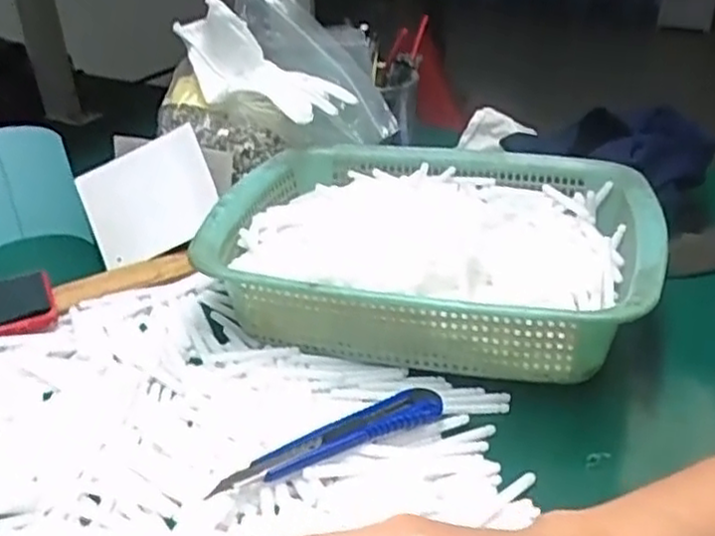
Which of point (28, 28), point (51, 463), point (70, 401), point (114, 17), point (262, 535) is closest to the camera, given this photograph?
point (262, 535)

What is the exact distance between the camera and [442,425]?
42.8 centimetres

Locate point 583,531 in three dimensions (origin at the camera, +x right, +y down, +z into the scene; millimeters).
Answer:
(87, 102, 278)

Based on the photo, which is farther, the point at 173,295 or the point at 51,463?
the point at 173,295

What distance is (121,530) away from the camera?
369mm

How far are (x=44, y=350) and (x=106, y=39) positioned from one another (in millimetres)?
622

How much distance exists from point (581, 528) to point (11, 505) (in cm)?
29.2

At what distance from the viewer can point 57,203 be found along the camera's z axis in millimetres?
613

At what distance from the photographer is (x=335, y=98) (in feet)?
2.04

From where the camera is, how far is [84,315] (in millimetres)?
523

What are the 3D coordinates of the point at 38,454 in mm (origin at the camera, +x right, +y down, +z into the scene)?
(-181, 106, 414)

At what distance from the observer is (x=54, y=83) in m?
0.85

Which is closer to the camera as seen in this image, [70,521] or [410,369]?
[70,521]

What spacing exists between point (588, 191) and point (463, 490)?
0.861 ft

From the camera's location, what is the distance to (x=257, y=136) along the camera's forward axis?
0.62 meters

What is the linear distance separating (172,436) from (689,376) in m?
0.33

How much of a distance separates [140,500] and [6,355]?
16.5 cm

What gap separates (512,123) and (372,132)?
0.17 m

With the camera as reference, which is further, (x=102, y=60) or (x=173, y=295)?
(x=102, y=60)

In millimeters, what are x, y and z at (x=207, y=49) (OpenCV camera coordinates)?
(-134, -196, 653)

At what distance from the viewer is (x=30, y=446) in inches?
16.53

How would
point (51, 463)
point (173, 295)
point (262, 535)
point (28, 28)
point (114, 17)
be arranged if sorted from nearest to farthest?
1. point (262, 535)
2. point (51, 463)
3. point (173, 295)
4. point (28, 28)
5. point (114, 17)

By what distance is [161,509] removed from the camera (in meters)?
0.39
